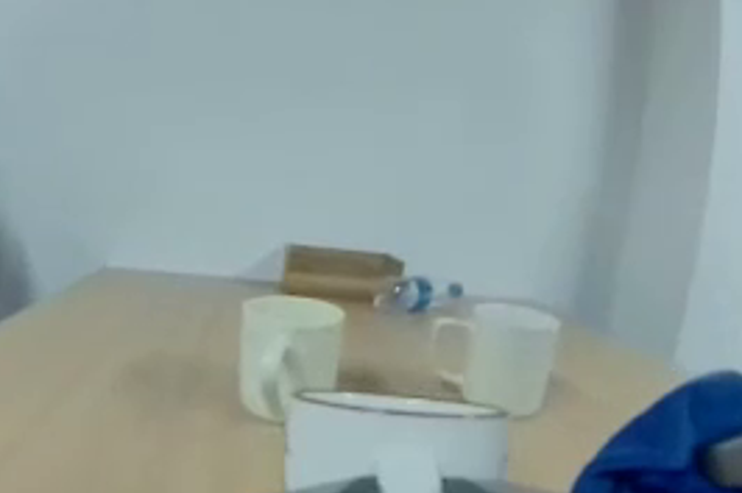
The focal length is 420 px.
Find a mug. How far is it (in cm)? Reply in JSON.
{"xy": [291, 343], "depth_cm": 30.9}
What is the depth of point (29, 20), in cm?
59.3
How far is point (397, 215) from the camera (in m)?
0.88
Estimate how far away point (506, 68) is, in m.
0.89
